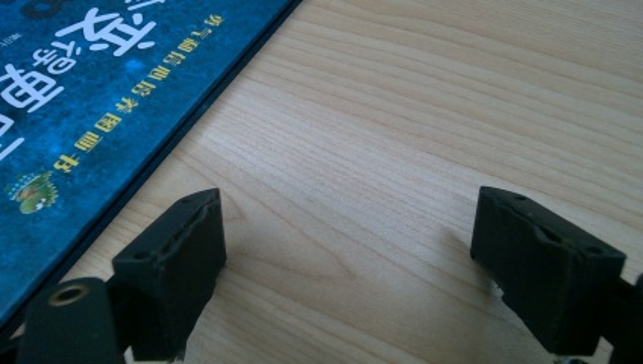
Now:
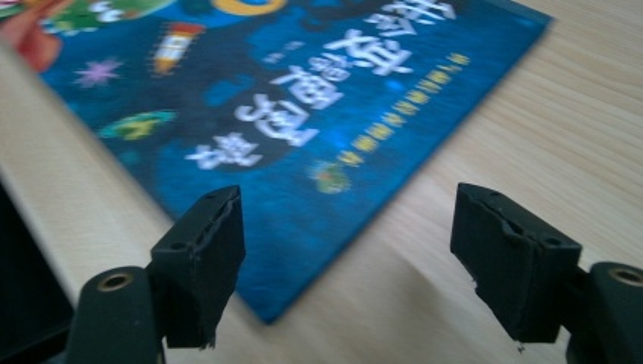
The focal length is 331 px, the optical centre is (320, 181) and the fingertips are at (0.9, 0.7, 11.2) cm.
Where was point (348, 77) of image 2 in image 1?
[73, 66]
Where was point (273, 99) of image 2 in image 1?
out of view
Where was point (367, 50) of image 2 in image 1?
[108, 30]
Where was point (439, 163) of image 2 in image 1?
[192, 142]
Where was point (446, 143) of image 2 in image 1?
[200, 118]
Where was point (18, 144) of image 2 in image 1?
out of view
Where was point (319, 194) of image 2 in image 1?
[19, 217]
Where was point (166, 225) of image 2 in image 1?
out of view
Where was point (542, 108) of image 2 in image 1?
[312, 57]
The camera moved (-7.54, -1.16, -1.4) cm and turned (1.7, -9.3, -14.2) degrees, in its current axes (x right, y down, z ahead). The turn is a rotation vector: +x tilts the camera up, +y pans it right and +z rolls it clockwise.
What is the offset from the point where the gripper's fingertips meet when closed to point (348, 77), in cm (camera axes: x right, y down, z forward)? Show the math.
Match in image 1: (73, 66)
Lens distortion: small
Without the rotation = (73, 66) rotated by (-1.7, 9.3, 14.2) degrees = (180, 42)
Parallax in x = 180 − 348 = -168 px
Pixels from centre = 180 − 320 = -140 px
Depth = (focal length × move right − pixels from centre × move ahead) / parallax = (331 × (-7.54) − (-140) × (-1.4)) / (-168) = (-2495.74 − 196) / (-168) = -2691.74 / (-168) = 16.0 cm
Right of the camera = (x − centre x) × depth / focal length = (348 − 320) × 16.0 / 331 = 1.4 cm
Down from the camera = (y − centre y) × depth / focal length = (77 − 181) × 16.0 / 331 = -5.0 cm
From the fingertips = (right, down, depth) − fingertips = (1.4, -5.0, 16.0) − (0.9, 0.7, 11.2) = (0.5, -5.7, 4.8) cm
Between the fingers? no
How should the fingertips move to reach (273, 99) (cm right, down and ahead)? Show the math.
Match in image 1: out of view, so can't triangulate
Depth ≈ 15.5 cm
Right of the camera = (x − centre x) × depth / focal length = (273 − 320) × 15.5 / 331 = -2.2 cm
Down from the camera = (y − centre y) × depth / focal length = (99 − 181) × 15.5 / 331 = -3.8 cm
From the fingertips = (right, down, depth) − fingertips = (-2.2, -3.8, 15.5) − (0.9, 0.7, 11.2) = (-3.1, -4.5, 4.3) cm
Between the fingers? no
